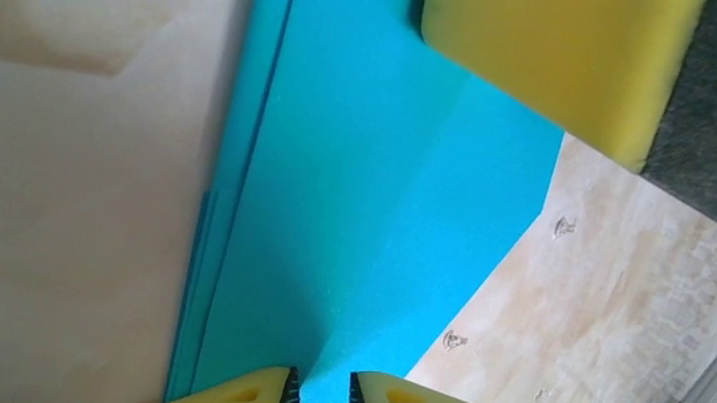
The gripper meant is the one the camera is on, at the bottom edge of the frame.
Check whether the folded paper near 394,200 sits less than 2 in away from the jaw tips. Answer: yes
